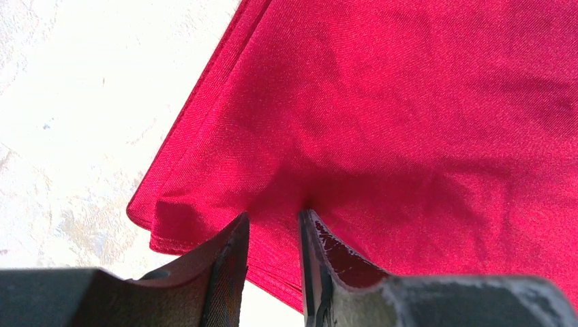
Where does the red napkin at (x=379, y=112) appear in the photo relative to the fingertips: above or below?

Above

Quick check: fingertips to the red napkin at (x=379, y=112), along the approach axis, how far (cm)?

~2.0 cm

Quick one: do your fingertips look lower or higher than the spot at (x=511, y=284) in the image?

Higher

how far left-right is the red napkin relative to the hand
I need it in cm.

Right: 4.5 cm

